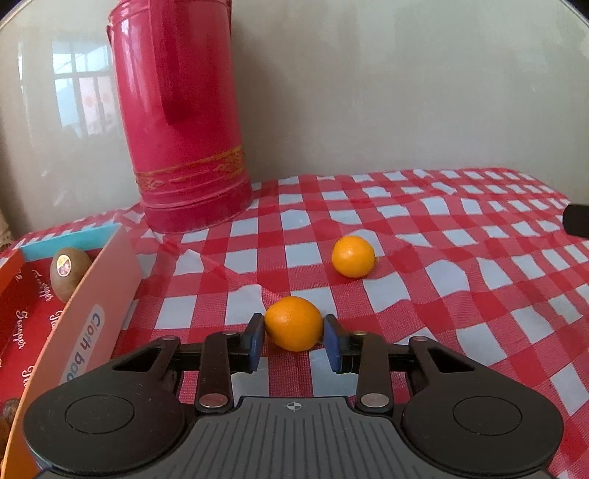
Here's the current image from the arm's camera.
From where the picture was taken, the spot at pixel [510, 298] is about eighteen centimetres away.
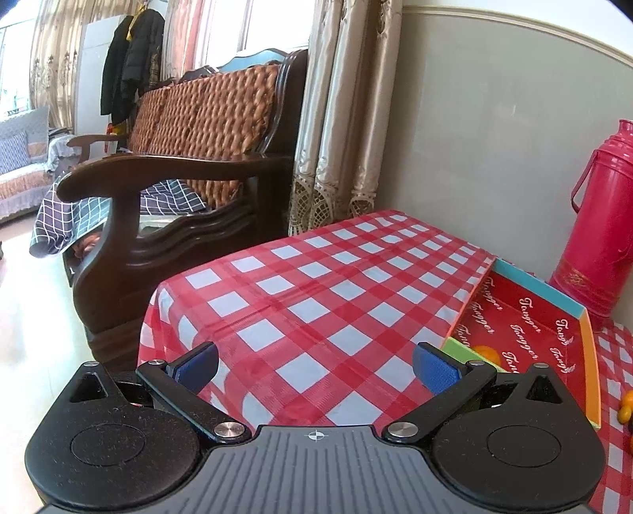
From where the picture was taken, the spot at pixel [155, 119] is about one hundred thirty-three centimetres away.
